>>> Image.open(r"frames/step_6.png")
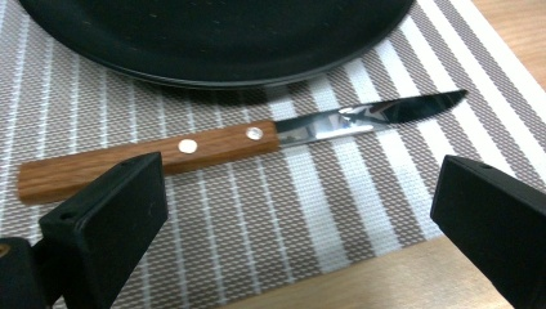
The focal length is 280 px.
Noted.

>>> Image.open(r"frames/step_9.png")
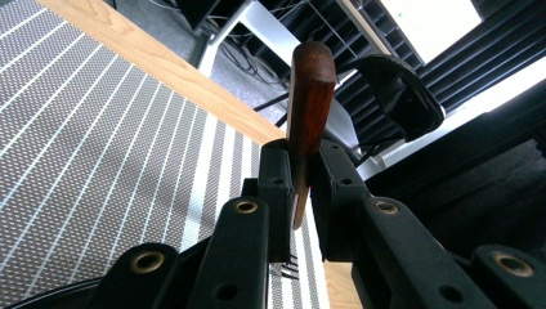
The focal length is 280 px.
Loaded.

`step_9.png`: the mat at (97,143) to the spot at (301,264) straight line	0.190 m
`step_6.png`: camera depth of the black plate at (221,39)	0.141 m
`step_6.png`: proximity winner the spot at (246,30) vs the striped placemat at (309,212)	The striped placemat at (309,212)
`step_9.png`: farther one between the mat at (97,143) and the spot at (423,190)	The spot at (423,190)
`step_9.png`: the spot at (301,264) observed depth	0.252 m
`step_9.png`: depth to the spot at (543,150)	1.261 m
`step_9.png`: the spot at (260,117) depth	0.349 m
